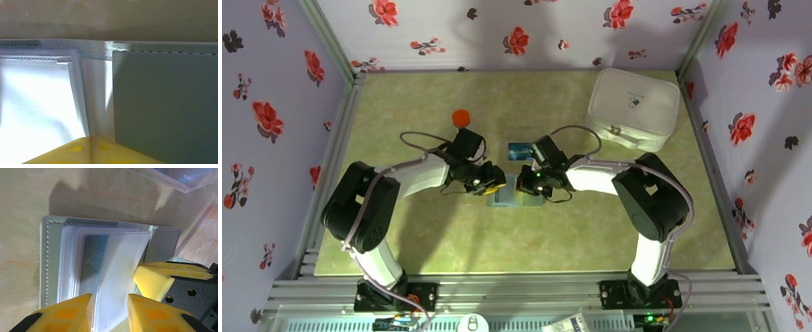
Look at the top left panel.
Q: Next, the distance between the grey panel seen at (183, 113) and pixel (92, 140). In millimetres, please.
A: Approximately 37 mm
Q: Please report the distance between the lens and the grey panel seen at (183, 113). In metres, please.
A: Approximately 0.073 m
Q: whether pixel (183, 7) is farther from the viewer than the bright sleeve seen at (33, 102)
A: Nope
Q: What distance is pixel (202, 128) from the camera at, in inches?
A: Approximately 2.8 in
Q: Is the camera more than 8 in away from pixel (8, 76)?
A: Nope
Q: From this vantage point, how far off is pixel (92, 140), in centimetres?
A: Approximately 8.7 cm
